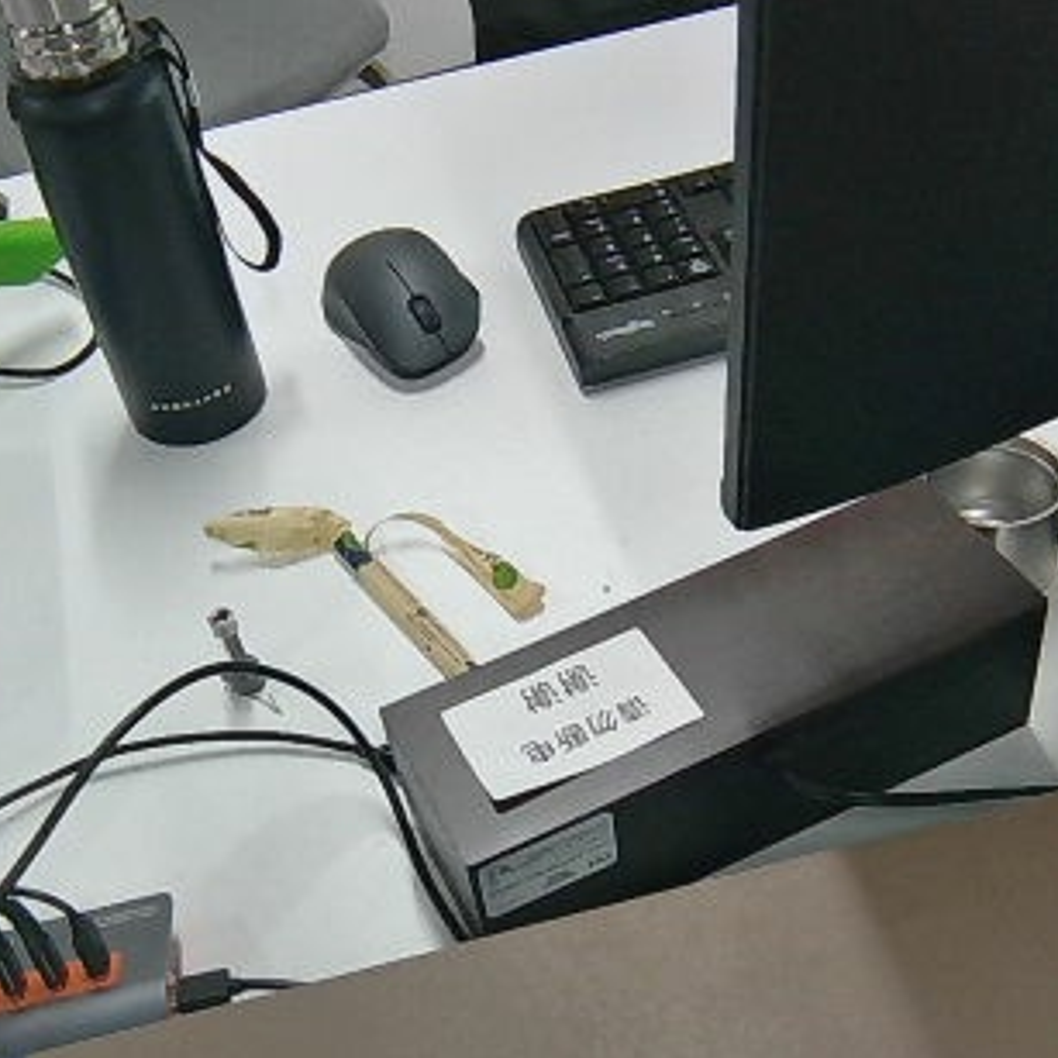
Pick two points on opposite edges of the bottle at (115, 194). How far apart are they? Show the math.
Real span ≈ 6.8 cm
Opposite edges: (54, 218), (199, 162)
Span in the image = √((199 − 54)² + (218 − 162)²) = 155 px
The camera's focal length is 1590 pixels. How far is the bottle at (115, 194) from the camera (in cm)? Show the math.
Distance from the camera = focal length × real span / span in the image = 1590 × 6.8 / 155 = 69.8 cm
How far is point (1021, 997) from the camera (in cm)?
42.3
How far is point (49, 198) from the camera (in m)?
0.702
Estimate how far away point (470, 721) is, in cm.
55.9
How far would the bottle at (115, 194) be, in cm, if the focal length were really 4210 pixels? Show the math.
Distance from the camera = focal length × real span / span in the image = 4210 × 6.8 / 155 = 184.7 cm
